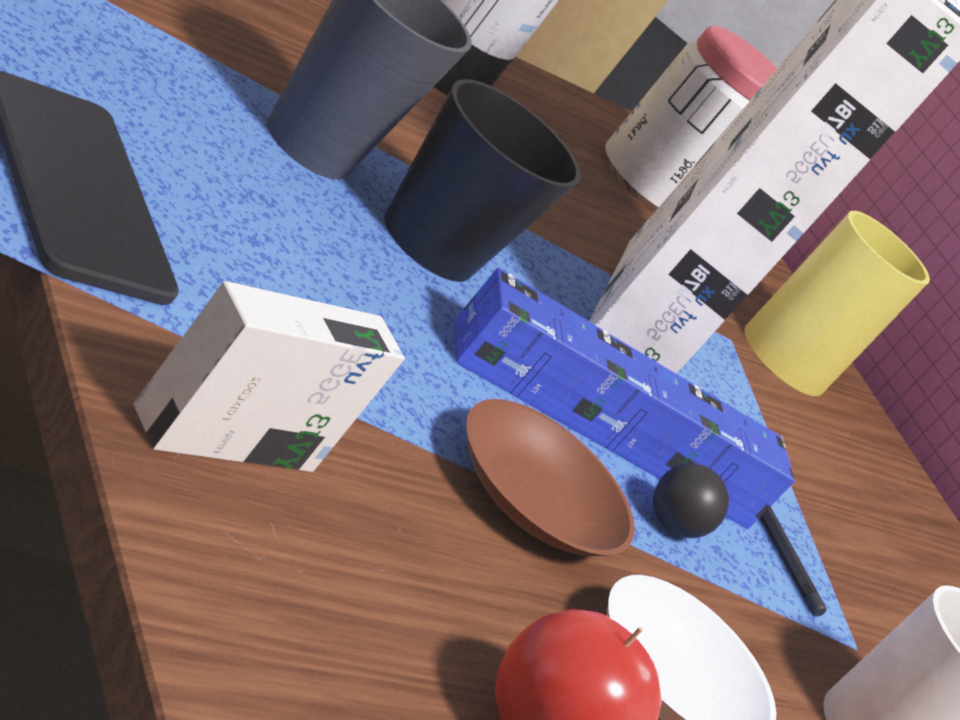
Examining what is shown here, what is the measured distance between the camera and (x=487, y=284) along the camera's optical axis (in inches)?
39.64

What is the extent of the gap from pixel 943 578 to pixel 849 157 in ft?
1.023

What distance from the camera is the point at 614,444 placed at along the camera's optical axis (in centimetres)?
102.3

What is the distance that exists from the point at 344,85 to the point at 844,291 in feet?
1.285

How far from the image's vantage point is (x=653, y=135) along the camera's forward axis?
1334 millimetres

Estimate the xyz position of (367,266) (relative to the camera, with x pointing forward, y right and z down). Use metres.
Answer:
(1.010, -0.060, -0.050)

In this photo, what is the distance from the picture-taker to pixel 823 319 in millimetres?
1243

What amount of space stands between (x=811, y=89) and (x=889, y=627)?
1.025 feet

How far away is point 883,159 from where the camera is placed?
1.431 meters

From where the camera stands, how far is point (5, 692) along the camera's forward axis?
1566mm

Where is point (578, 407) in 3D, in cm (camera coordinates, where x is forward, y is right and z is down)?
(100.8, 5.3, 2.5)

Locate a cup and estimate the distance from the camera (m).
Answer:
[363, 79], 1.016 m

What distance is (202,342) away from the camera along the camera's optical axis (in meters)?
0.756

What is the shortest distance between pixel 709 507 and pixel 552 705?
0.855ft

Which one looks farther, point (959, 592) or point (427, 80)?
point (427, 80)

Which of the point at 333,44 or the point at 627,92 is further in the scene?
the point at 627,92

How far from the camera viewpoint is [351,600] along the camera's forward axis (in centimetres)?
77.7

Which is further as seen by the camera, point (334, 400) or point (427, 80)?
point (427, 80)

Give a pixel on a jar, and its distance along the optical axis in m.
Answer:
(685, 113), 1.319 m
